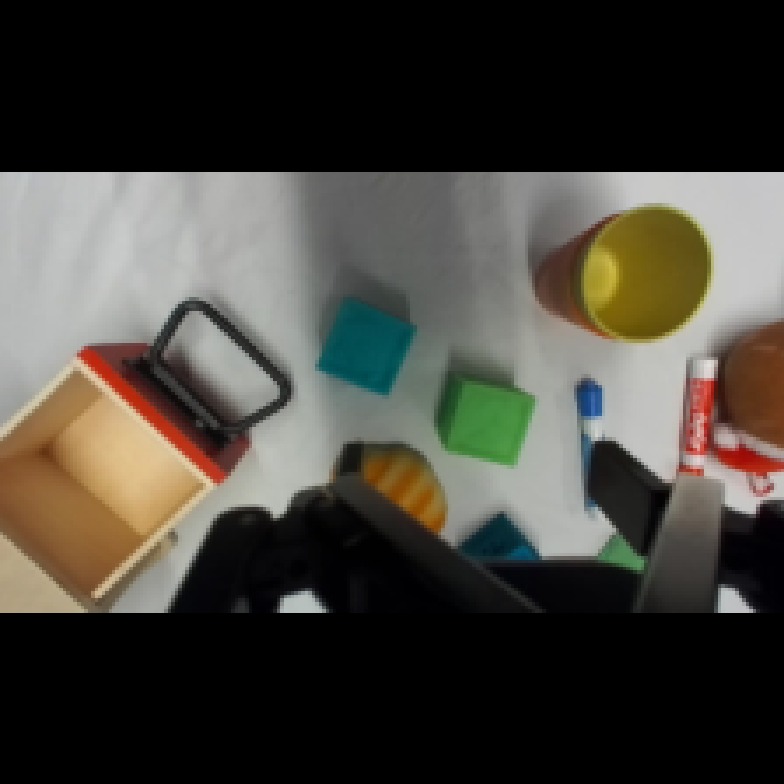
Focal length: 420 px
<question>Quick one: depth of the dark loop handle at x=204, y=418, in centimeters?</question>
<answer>Roughly 31.3 cm.</answer>
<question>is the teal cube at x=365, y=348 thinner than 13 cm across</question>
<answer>Yes.</answer>
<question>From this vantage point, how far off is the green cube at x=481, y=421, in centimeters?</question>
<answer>Roughly 32.4 cm.</answer>
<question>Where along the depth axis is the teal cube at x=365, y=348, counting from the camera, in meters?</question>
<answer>Roughly 0.305 m.</answer>
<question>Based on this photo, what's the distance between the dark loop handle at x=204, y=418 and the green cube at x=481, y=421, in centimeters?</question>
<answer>Roughly 20.7 cm.</answer>
